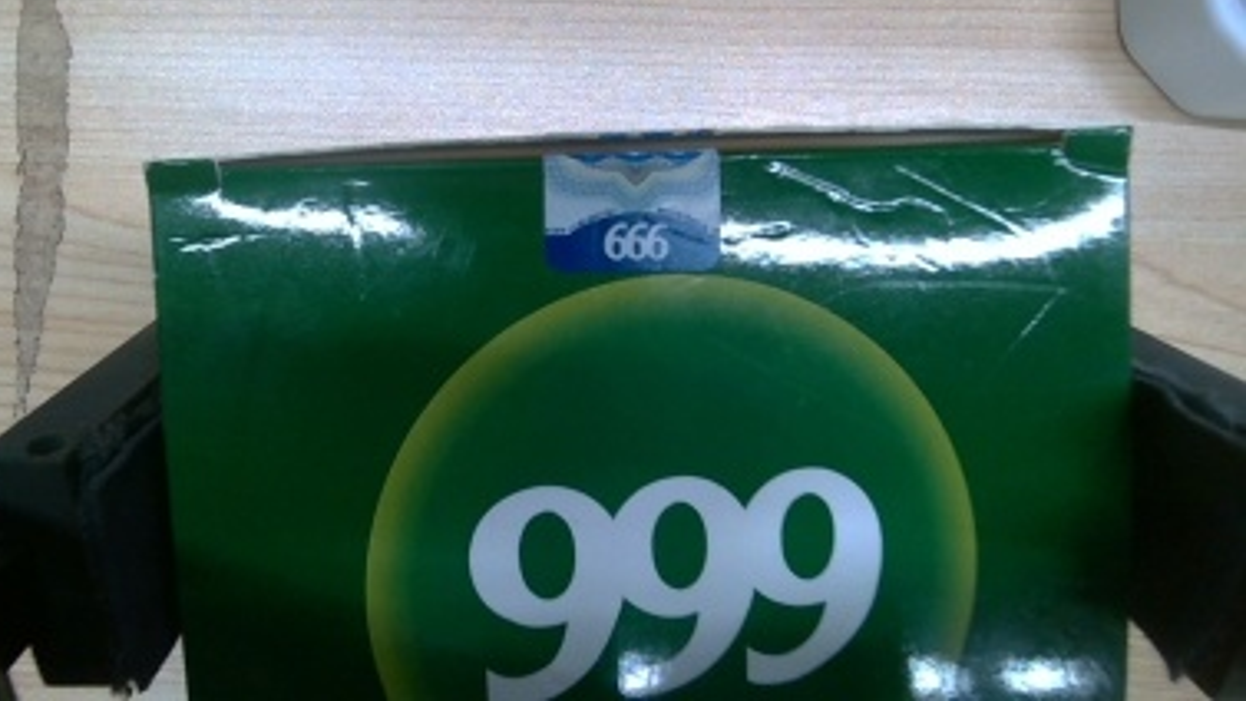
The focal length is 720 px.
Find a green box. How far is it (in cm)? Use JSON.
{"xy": [722, 467], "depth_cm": 6.5}
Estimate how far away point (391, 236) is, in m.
0.063
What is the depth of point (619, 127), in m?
0.135
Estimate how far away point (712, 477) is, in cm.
6.5
